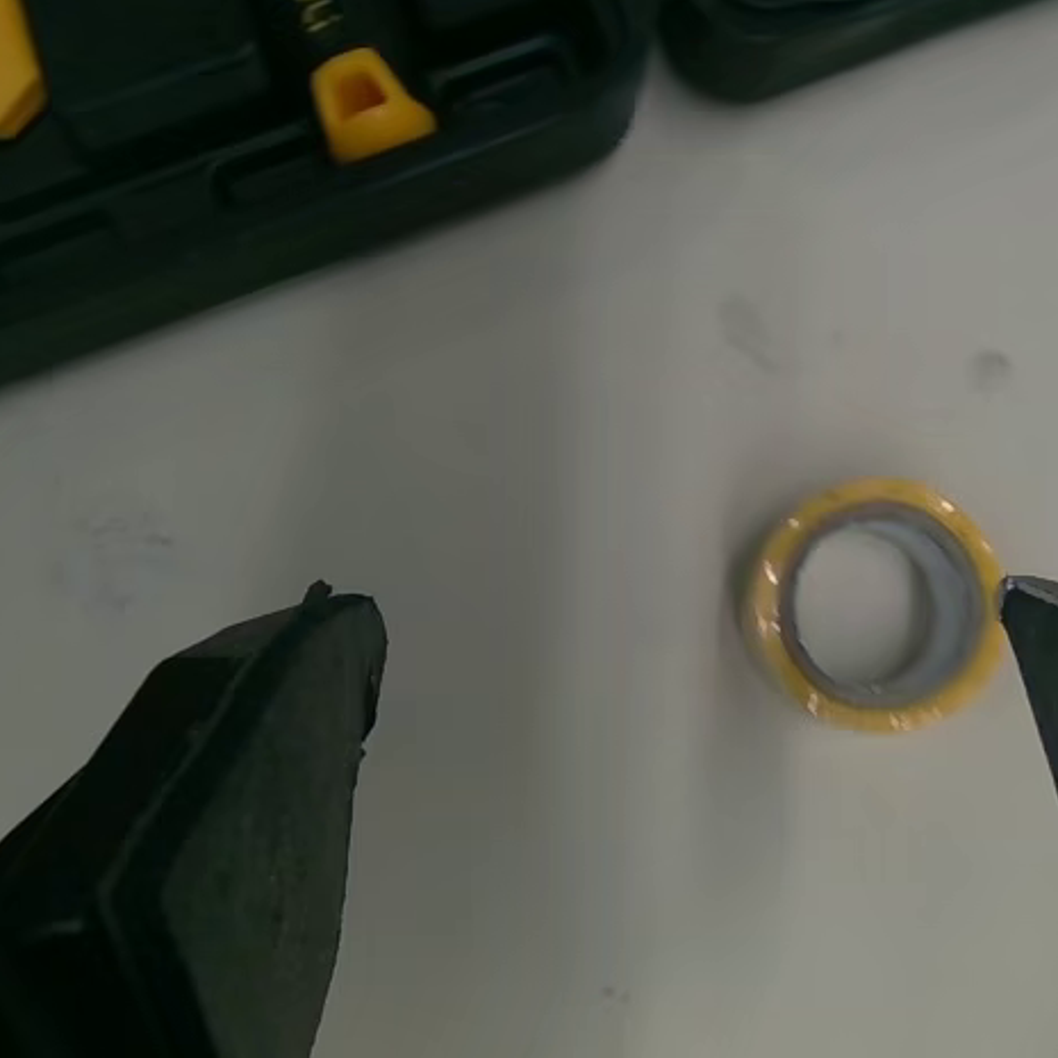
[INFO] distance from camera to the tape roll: 15.9 centimetres
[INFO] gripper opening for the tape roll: 4.4 centimetres
